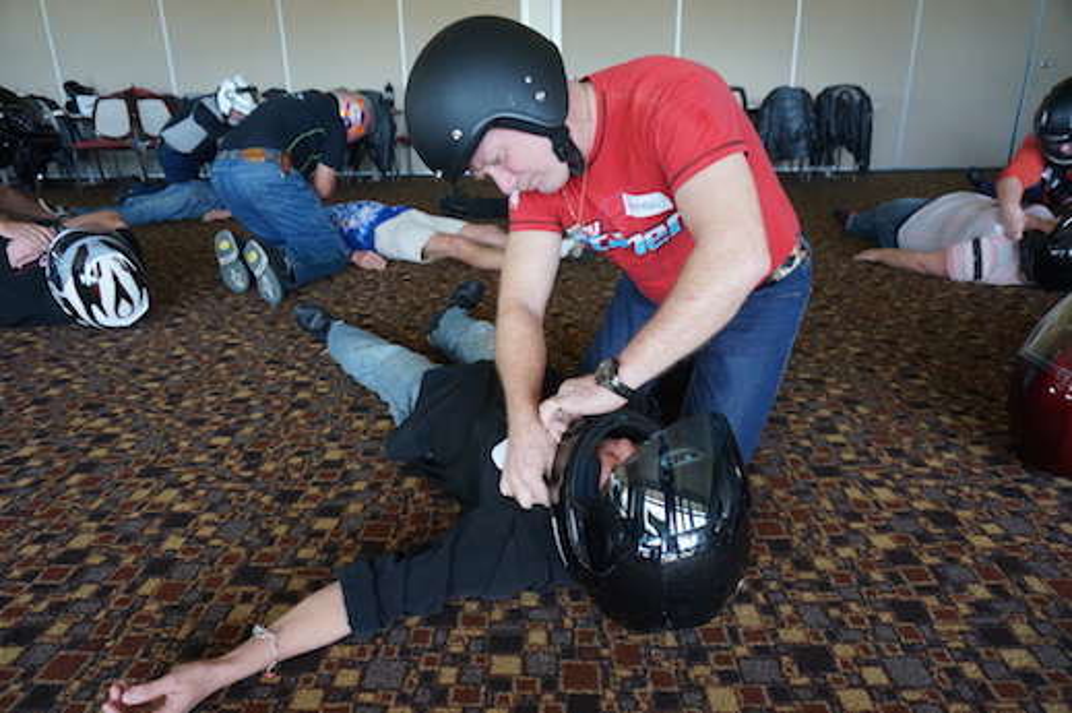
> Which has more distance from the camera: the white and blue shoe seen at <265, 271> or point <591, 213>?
white and blue shoe seen at <265, 271>
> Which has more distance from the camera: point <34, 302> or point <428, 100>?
point <34, 302>
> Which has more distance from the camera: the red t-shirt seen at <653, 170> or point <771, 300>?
point <771, 300>
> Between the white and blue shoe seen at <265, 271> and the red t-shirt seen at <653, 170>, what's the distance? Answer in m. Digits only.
1.84
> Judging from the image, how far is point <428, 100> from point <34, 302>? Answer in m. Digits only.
1.95
